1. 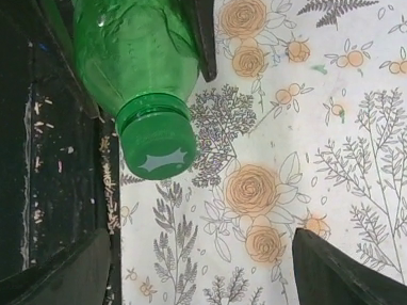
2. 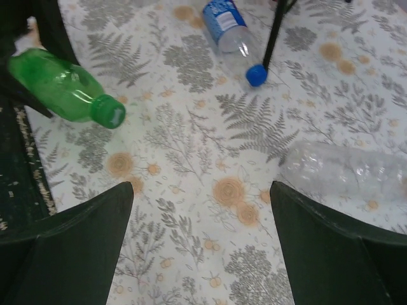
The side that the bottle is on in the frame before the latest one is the left.
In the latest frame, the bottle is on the left.
